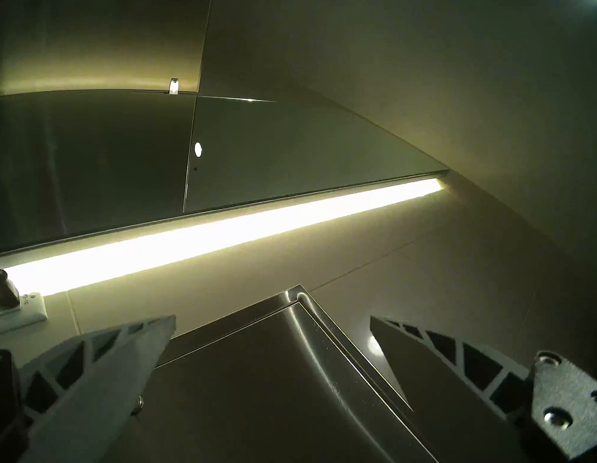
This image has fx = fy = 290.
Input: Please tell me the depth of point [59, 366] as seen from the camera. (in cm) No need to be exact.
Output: Estimated at 6 centimeters.
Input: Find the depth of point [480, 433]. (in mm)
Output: 58 millimeters or so.
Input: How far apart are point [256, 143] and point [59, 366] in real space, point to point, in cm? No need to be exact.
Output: 71 centimeters or so.
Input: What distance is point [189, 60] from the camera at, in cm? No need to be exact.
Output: About 97 centimeters from the camera.
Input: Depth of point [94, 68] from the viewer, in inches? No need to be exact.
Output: About 32 inches.
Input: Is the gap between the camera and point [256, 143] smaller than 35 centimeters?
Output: No.
